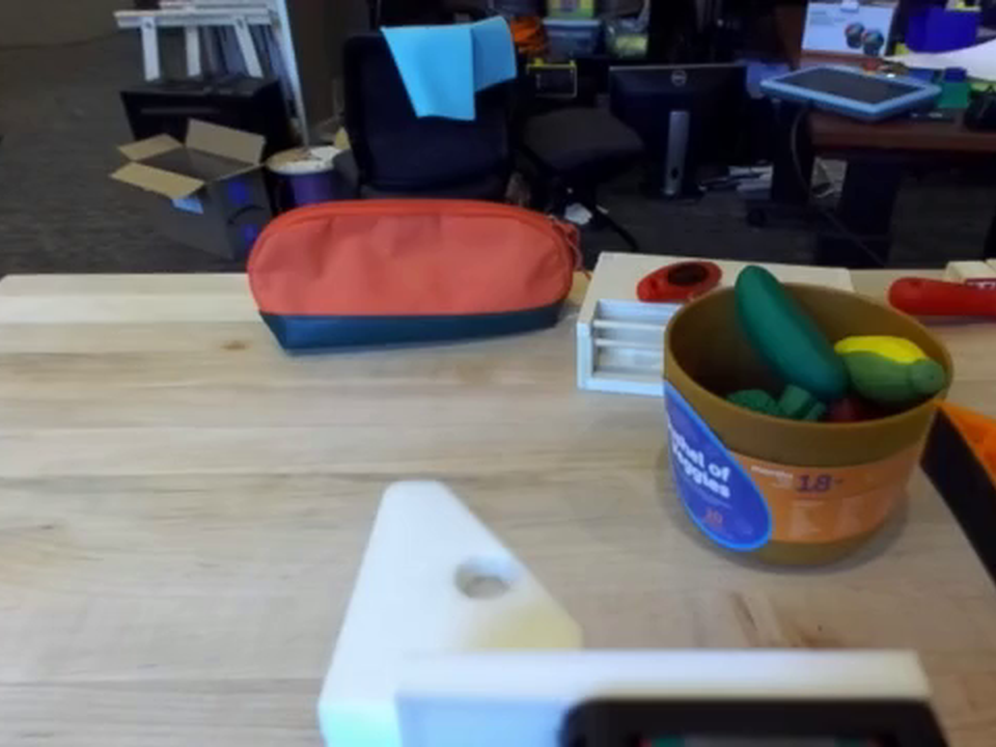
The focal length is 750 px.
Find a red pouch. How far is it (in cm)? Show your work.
Position in the image: (409, 266)
Edge pixels: (250, 282), (579, 256)
Size in pixels = sqrt((579 - 250)**2 + (282 - 256)**2) = 330 px
Physical size ~ 23.9 cm
Depth = focal length * physical size / size in pixels = 750 * 23.9 / 330 = 54.3 cm
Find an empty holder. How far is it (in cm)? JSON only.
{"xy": [619, 349], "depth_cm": 51.5}
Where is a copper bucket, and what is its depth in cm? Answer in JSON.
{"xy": [804, 445], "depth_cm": 32.8}
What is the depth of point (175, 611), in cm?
36.5
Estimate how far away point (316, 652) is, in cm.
34.5
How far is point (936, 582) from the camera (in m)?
0.379
